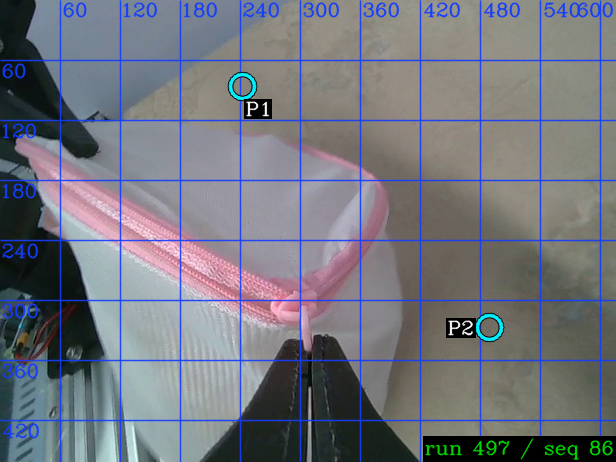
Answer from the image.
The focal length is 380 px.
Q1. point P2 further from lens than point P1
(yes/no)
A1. No

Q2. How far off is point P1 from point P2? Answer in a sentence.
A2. Between point P2 and point P1, the distance is 392 mm.

